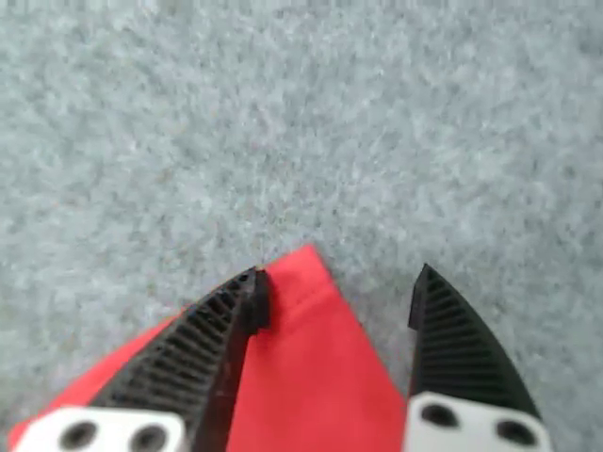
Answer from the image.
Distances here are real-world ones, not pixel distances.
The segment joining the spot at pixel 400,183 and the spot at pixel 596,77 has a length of 2.6 inches.
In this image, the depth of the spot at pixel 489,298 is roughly 5.4 inches.
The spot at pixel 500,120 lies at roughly 5.3 inches from the camera.
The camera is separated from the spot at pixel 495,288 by 5.4 inches.
